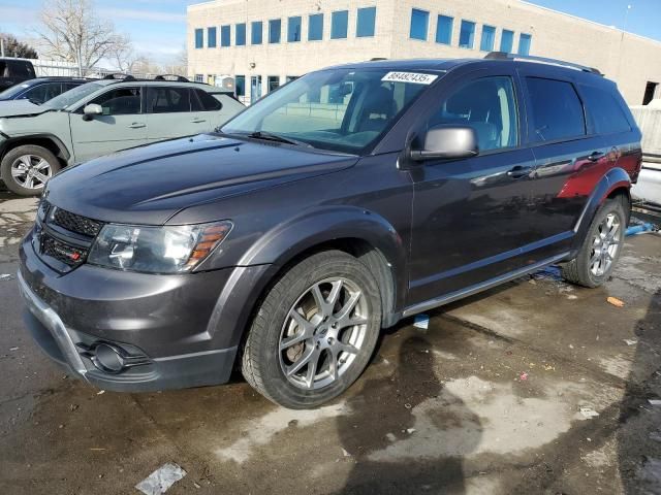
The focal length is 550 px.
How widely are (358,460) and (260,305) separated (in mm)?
863

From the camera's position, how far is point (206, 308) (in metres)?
2.41

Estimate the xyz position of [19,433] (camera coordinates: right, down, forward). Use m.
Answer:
(-1.52, 0.91, 2.70)

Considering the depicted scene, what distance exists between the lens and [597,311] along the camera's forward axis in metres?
4.67

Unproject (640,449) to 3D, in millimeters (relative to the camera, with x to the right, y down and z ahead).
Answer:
(1555, 1012, 2760)

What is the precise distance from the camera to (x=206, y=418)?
2.89 m

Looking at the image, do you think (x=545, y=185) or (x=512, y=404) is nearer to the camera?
(x=512, y=404)

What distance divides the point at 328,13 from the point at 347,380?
38.9 meters

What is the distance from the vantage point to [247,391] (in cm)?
317

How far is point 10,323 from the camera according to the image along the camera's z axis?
389 cm

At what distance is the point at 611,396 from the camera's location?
3.27 meters

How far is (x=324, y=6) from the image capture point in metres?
38.3

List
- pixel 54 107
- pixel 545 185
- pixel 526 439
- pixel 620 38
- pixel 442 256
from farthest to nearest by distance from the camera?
pixel 620 38 > pixel 54 107 > pixel 545 185 > pixel 442 256 > pixel 526 439

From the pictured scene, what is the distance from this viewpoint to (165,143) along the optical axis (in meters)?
3.59

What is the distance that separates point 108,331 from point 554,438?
2241mm

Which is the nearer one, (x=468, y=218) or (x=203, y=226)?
(x=203, y=226)

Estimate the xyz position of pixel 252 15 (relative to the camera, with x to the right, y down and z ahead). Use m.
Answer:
(-6.26, -18.61, 44.22)

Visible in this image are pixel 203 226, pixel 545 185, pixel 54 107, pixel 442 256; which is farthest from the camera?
pixel 54 107

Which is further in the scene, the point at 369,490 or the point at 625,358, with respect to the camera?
the point at 625,358

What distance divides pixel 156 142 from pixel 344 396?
2078mm

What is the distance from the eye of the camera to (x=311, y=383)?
293 cm

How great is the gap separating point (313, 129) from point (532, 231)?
1.77 m

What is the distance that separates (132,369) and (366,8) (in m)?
37.1
